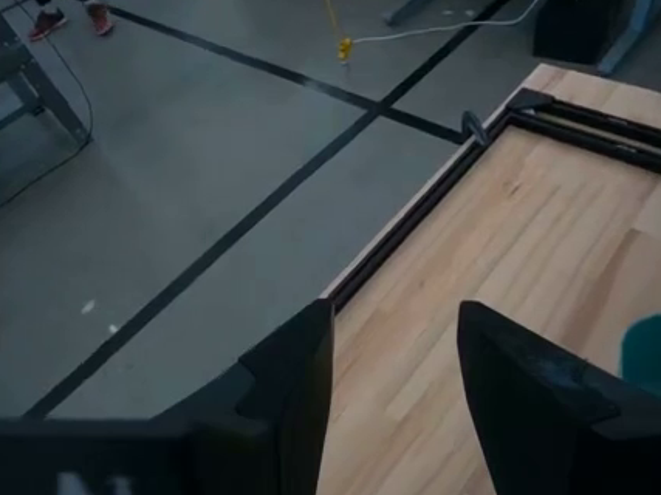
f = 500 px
distance camera to the spot at pixel (431, 112): 226.1cm
the spot at pixel (231, 0) distance from lens: 345.1cm
the spot at pixel (522, 433) vs the spot at pixel (290, 246) farther: The spot at pixel (290, 246)
depth of the spot at pixel (437, 254): 70.3cm
deeper object, the spot at pixel (64, 488) vs the spot at pixel (393, 307): The spot at pixel (393, 307)
